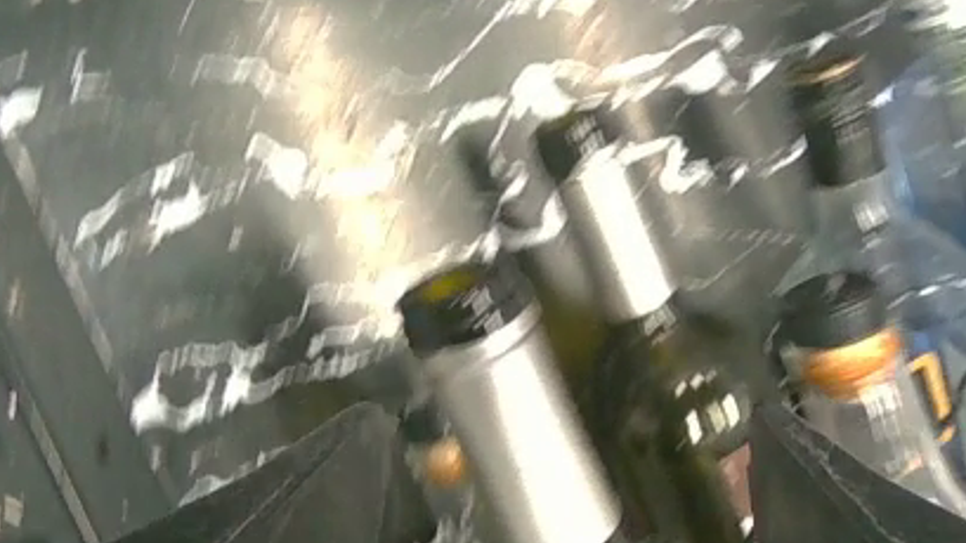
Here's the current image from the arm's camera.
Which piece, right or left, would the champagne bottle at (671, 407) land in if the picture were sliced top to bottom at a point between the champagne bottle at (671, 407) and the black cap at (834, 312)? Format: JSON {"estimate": "left"}
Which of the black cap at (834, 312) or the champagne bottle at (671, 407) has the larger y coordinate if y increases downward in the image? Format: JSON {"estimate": "the champagne bottle"}
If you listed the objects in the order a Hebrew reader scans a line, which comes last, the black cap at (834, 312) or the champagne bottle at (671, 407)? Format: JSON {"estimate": "the champagne bottle"}
